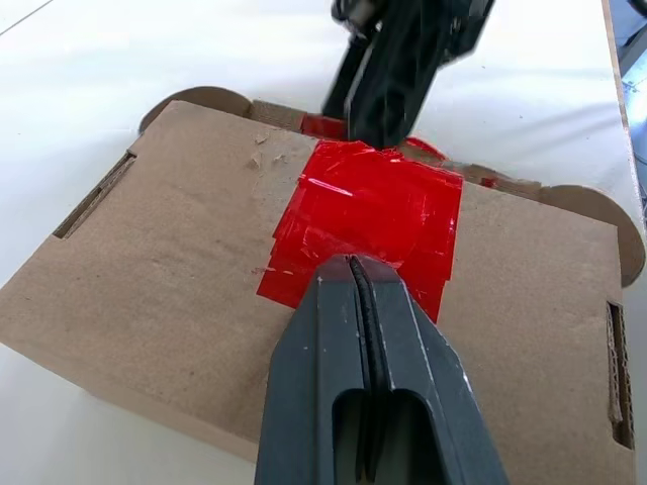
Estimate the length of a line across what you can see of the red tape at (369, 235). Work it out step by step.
Physical size: about 4.9 cm
Endpoints: (282, 215), (453, 254)
Size in pixels = sqrt((453 - 282)^2 + (254 - 215)^2) = 175 px
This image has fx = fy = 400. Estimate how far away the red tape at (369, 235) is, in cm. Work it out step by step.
Distance from the camera = focal length * physical size / size in pixels = 400 * 4.9 / 175 = 11.2 cm
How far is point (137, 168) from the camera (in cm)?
12.3
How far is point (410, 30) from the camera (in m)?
0.129
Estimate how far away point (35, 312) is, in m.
0.095
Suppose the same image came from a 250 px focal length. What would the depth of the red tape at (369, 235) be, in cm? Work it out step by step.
Distance from the camera = focal length * physical size / size in pixels = 250 * 4.9 / 175 = 7.0 cm
